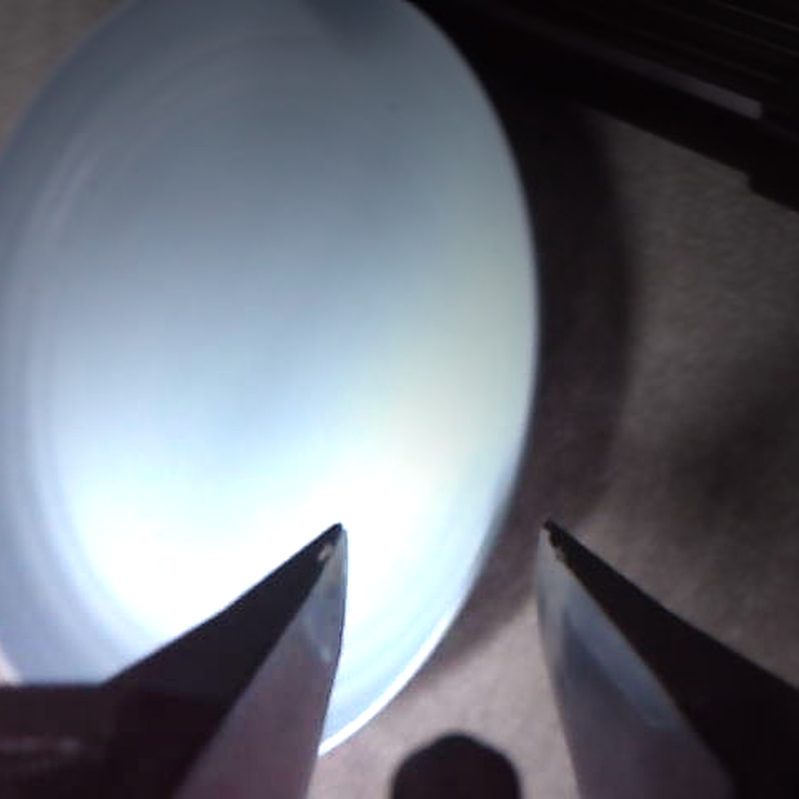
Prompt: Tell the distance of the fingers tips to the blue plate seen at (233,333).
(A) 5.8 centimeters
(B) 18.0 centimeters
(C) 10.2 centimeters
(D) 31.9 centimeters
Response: (C)

